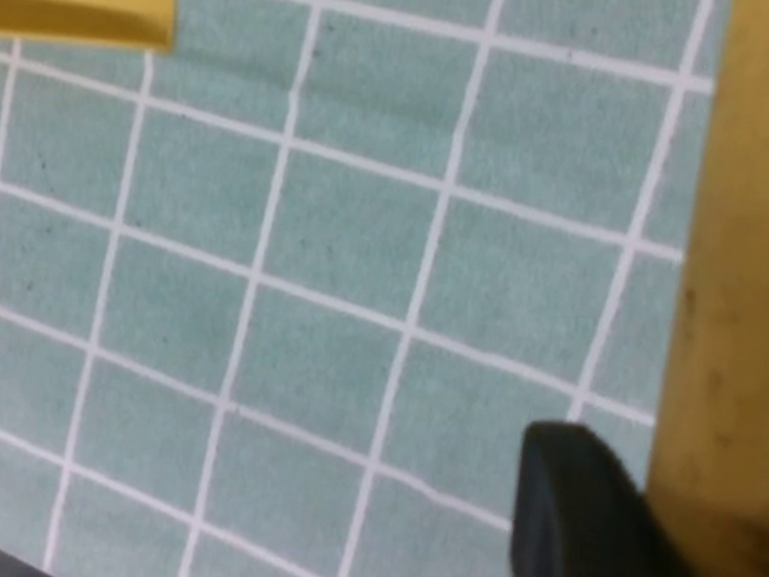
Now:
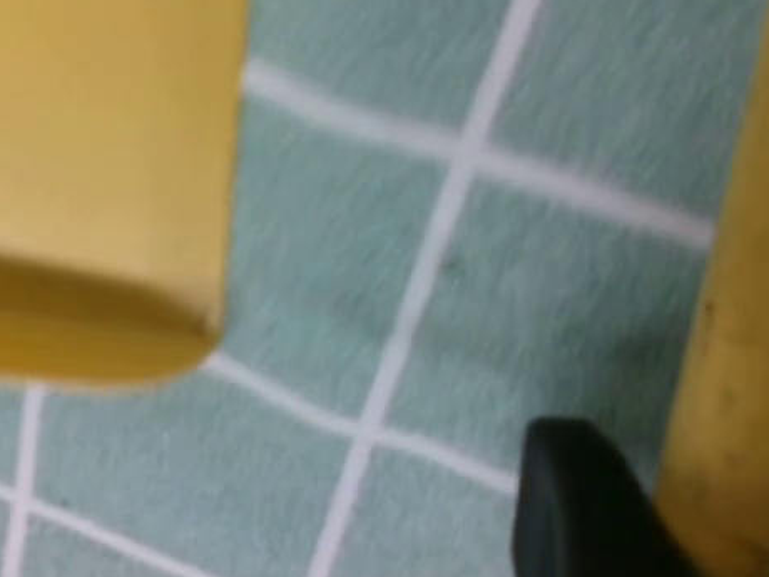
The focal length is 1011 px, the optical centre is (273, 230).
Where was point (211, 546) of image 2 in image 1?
[208, 237]
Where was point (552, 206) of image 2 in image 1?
[354, 20]
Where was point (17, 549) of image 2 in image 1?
[109, 262]
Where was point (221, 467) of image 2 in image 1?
[214, 186]
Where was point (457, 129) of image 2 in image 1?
out of view
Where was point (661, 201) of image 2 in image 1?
[395, 10]
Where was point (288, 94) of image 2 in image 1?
out of view
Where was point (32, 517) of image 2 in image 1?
[119, 239]
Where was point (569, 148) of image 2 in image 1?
out of view
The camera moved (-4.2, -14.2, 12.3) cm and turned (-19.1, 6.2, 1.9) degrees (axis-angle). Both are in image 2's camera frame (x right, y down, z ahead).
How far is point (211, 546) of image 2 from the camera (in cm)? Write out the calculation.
Match in image 1: (208, 237)
Lens distortion: small
Without the rotation = (208, 237) rotated by (19.1, -6.2, -1.9) degrees = (84, -111)
Shift in y = -111 - 546 = -657 px
Pixels from centre = -111 - 230 = -341 px
Depth = (focal length · move down - pixels from centre · move ahead) / shift = (1011 · (-14.2) - (-341) · 12.3) / (-657) = (-14356.2 - (-4194.3)) / (-657) = -10161.9 / (-657) = 15.5 cm
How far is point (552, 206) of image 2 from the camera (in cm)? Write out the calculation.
Match in image 1: (354, 20)
Lens distortion: small
Without the rotation = (354, 20) rotated by (19.1, -6.2, -1.9) degrees = (233, -374)
Shift in y = -374 - 206 = -580 px
Pixels from centre = -374 - 230 = -604 px
Depth = (focal length · move down - pixels from centre · move ahead) / shift = (1011 · (-14.2) - (-604) · 12.3) / (-580) = (-14356.2 - (-7429.2)) / (-580) = -6927 / (-580) = 11.9 cm
